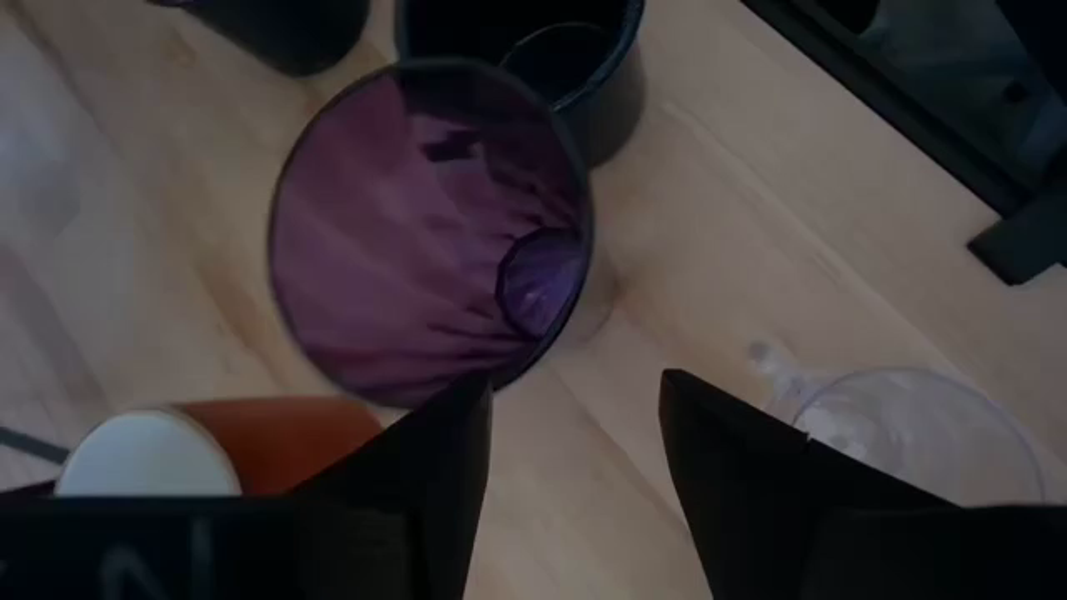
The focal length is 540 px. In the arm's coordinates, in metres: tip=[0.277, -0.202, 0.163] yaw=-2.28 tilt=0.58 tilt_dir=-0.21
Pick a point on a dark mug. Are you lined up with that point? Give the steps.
Dark mug: pixel (561, 42)
Where the gripper would land: (660, 394)
Offset right in the picture ~ -0.044 m
Offset up in the picture ~ 0.188 m
Picture right, in the arm's axes = (cos(yaw), sin(yaw)) = (cos(-2.28), sin(-2.28)) = (-0.651, -0.759)
Picture up, in the arm's axes = (-sin(yaw), cos(yaw)) = (0.759, -0.651)
Move = offset right * picture right + offset up * picture up = -0.044 * (-0.651, -0.759) + 0.188 * (0.759, -0.651) = (0.171, -0.089) m
Goal = tip + move = (0.277, -0.202) + (0.171, -0.089) = (0.448, -0.291) m
Distance to move = sqrt(0.171**2 + (-0.089)**2) = 0.193 m
Lined up (within 0.02 m)? 0.193 >= 0.02, so no
